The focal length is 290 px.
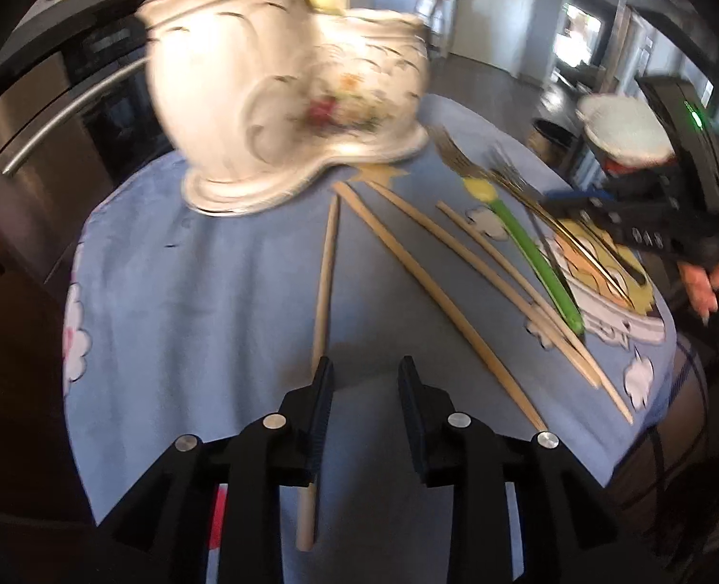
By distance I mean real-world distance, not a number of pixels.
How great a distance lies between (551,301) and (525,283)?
21 mm

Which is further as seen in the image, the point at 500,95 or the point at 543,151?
the point at 500,95

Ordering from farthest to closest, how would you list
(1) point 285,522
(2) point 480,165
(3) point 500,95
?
1. (3) point 500,95
2. (2) point 480,165
3. (1) point 285,522

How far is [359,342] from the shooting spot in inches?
5.32

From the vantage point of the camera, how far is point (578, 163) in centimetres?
59.2

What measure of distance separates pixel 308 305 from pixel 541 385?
0.414ft

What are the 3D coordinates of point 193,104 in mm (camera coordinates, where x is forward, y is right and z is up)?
(99, -76, 86)

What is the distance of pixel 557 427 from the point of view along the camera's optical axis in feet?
0.360

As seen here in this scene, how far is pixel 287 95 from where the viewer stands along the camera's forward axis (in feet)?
0.376

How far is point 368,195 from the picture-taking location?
0.627 feet

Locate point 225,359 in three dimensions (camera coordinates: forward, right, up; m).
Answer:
(0.125, -0.063, -0.031)

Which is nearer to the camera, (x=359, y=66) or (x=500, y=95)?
(x=359, y=66)

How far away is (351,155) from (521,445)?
0.184 metres

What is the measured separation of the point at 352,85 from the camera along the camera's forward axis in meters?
0.133

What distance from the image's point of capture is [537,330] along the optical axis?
140 mm

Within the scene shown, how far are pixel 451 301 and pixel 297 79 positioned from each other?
13.7cm

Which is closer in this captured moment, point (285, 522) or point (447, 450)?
point (447, 450)

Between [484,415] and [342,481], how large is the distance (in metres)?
0.069

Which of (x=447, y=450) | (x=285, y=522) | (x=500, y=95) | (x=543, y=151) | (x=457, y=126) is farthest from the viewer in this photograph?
(x=500, y=95)

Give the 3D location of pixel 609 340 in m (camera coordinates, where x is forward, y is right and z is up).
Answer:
(0.135, 0.160, -0.031)

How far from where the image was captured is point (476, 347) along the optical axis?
0.435 feet

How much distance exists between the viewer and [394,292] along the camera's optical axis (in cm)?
15.0

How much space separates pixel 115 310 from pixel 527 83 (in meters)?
3.836
